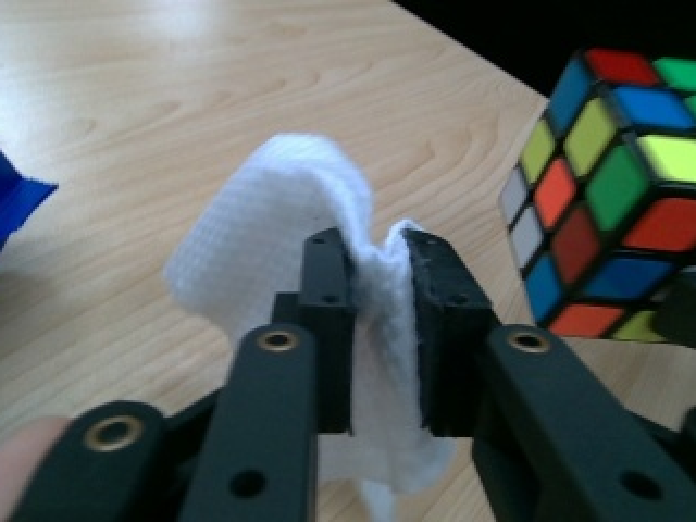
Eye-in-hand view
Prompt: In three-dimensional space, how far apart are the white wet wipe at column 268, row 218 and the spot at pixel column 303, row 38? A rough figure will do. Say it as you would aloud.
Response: thirty-three centimetres

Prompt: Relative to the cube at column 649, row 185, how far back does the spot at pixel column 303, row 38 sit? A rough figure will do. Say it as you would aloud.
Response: twenty-nine centimetres

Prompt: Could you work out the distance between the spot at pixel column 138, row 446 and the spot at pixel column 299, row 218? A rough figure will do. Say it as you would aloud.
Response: six centimetres

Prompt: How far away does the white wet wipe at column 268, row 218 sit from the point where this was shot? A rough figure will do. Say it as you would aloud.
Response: ten centimetres

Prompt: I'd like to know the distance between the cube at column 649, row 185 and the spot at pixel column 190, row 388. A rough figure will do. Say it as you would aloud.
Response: fourteen centimetres

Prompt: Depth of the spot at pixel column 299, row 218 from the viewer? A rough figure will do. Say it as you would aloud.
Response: ten centimetres

